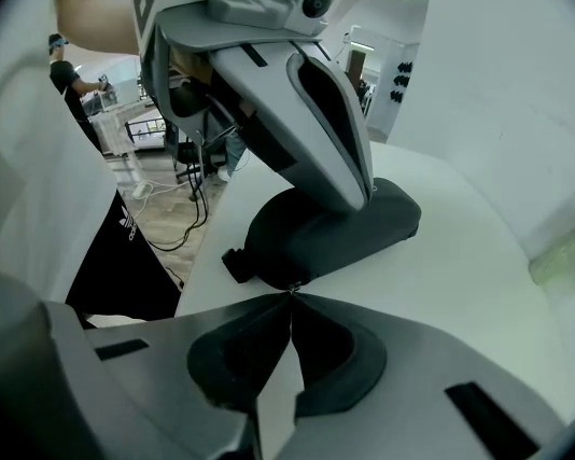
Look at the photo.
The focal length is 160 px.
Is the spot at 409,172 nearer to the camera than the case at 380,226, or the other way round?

the case at 380,226

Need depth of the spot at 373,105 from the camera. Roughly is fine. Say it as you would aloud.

three hundred twenty-five centimetres

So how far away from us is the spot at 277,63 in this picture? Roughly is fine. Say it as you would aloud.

six centimetres

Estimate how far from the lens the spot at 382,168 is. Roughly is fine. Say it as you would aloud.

twenty-seven centimetres

